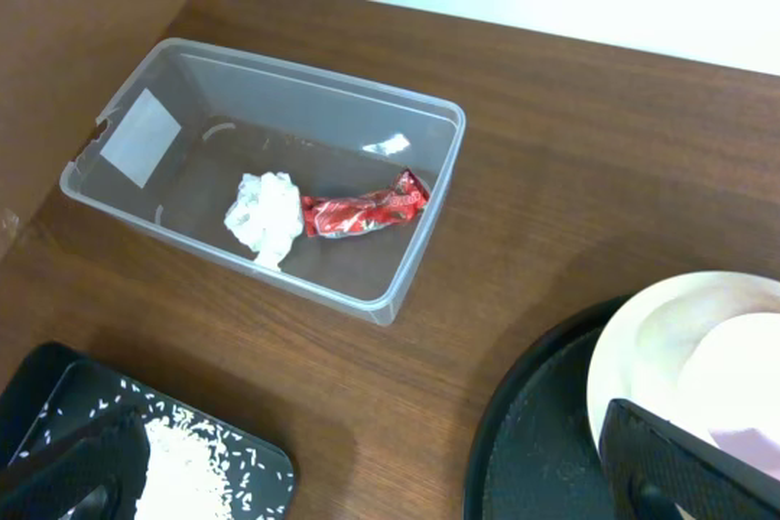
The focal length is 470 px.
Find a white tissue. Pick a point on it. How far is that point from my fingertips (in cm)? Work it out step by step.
Where the fingertips would meet: pixel (373, 427), depth ≈ 9.5 cm
White tissue: pixel (263, 221), depth ≈ 43.3 cm
Ahead = object depth − fingertip depth = 43.3 − 9.5 = 33.8 cm
Right of the fingertips ≈ -10.5 cm
Down from the fingertips ≈ -7.0 cm
Distance = √(ahead² + right² + down²) = √(33.8² + (-10.5)² + (-7.0)²) = 36.1 cm
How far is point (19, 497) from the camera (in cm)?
6.2
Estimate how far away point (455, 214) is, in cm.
45.2
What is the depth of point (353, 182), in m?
0.474
